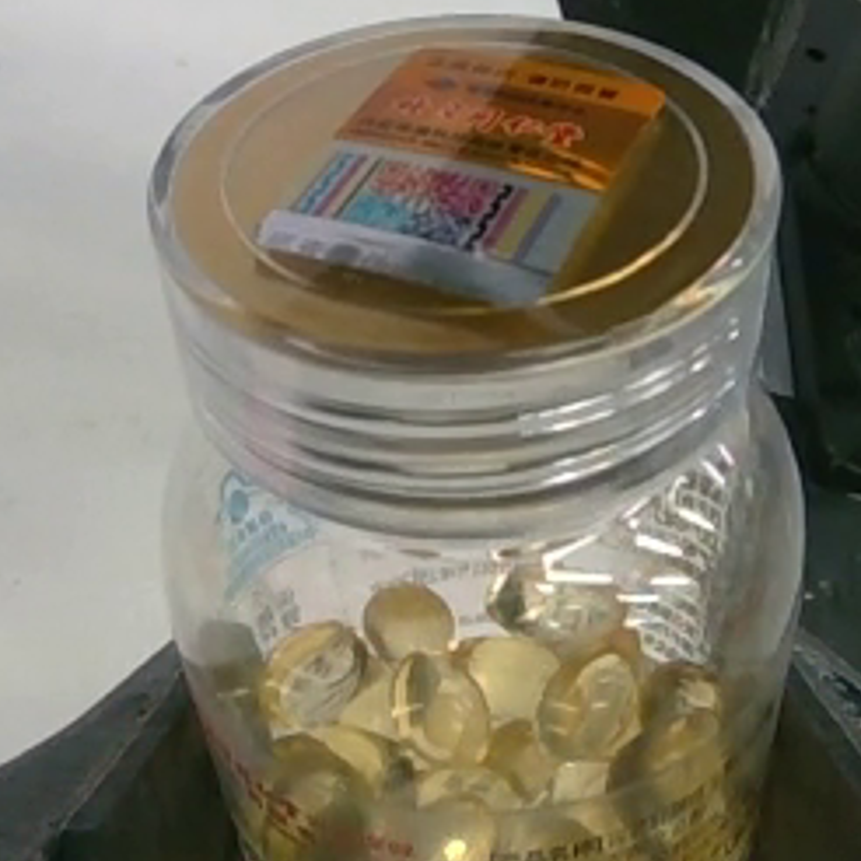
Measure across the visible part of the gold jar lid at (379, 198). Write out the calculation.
Physical size ≈ 3.8 cm
Edges: (155, 224), (770, 155)
Size in the image = √((770 − 155)² + (224 − 155)²) = 619 px
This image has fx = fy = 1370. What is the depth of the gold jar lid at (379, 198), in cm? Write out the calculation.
Depth = focal length × physical size / size in the image = 1370 × 3.8 / 619 = 8.4 cm
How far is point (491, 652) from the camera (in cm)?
8.9
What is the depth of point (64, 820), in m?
0.090
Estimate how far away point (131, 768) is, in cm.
9.9
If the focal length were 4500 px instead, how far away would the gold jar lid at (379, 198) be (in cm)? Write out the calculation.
Depth = focal length × physical size / size in the image = 4500 × 3.8 / 619 = 27.6 cm
